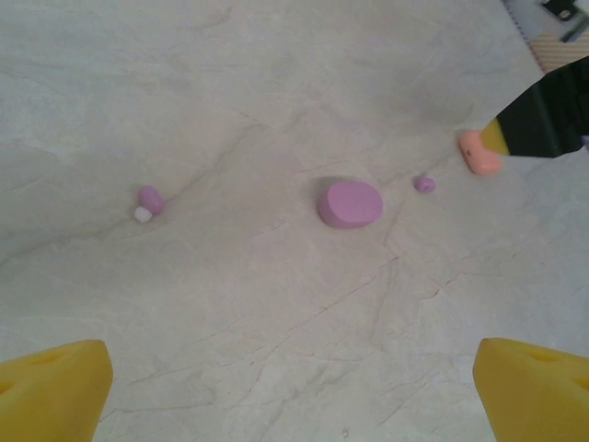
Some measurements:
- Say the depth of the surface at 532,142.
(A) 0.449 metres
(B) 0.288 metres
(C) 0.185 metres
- (B) 0.288 metres
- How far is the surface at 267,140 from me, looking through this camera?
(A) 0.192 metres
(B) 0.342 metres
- (B) 0.342 metres
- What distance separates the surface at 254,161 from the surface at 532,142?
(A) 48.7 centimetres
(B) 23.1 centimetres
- (B) 23.1 centimetres
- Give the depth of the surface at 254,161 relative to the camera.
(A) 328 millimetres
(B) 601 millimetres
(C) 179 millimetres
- (A) 328 millimetres
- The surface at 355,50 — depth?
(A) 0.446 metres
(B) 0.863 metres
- (A) 0.446 metres
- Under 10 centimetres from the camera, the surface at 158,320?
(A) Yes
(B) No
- (B) No
